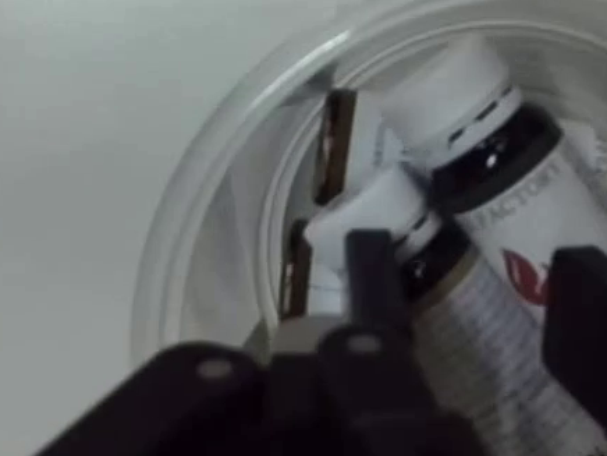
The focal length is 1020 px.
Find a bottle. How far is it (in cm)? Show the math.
Position in the image: (511, 181)
Endpoints: (478, 245), (585, 163)
Size in the image = √((585 - 478)² + (245 - 163)²) = 135 px
Actual size ≈ 2.4 cm
Distance = focal length · actual size / size in the image = 1020 · 2.4 / 135 = 18.1 cm
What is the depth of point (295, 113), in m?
0.20
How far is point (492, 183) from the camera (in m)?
0.18
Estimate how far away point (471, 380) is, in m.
0.18
